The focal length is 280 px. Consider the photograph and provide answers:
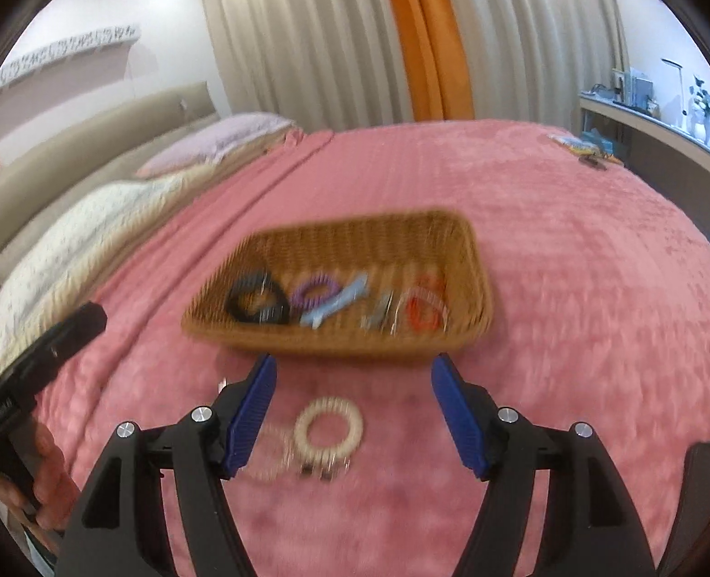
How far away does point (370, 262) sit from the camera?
341mm

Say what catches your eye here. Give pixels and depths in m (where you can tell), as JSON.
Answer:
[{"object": "metal clip", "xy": [380, 313], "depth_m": 0.259}, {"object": "cream coil tie", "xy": [328, 427]}, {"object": "purple coil tie", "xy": [317, 292]}, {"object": "orange string bracelet", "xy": [419, 308]}, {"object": "pale blue clip", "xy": [339, 304], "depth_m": 0.274}, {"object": "black hair tie", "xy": [256, 301]}]

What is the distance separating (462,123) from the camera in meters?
1.03

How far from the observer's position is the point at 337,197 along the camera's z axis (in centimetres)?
55.6

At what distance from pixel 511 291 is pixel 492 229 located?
4.92 inches

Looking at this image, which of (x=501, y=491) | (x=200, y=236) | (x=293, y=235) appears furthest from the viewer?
(x=200, y=236)

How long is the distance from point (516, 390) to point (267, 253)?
336mm

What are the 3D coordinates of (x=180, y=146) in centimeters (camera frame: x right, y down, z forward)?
(-66.5, -54.1, 82.1)

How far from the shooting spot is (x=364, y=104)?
162.8cm

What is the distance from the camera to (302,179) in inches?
28.82

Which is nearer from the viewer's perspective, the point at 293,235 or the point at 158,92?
the point at 293,235

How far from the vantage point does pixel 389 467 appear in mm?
168

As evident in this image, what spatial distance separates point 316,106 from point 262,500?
84.07 inches

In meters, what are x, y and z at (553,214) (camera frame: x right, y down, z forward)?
(0.316, -0.119, 0.358)

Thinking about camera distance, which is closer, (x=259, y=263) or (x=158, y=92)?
(x=259, y=263)

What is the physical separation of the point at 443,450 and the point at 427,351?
76 mm

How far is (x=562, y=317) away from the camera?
0.729 feet

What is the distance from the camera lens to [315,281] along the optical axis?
12.03 inches
